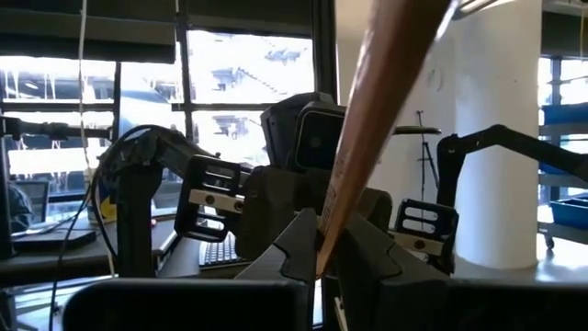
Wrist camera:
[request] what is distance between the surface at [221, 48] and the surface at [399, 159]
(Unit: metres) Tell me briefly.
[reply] Estimated: 2.37 m.
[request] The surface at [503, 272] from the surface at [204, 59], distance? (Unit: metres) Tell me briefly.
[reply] Estimated: 3.72 m.
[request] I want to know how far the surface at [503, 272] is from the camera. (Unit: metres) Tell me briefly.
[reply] About 2.97 m.
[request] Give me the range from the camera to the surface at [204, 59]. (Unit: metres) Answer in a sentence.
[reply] The surface at [204, 59] sits about 3.00 m away.
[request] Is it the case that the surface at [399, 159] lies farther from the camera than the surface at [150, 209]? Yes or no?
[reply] yes
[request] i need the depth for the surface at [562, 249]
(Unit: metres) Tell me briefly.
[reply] Close to 3.32 m.
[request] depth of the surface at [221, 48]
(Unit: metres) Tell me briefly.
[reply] Looks like 3.01 m.
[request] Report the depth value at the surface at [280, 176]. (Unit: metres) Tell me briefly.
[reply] 0.20 m or so.
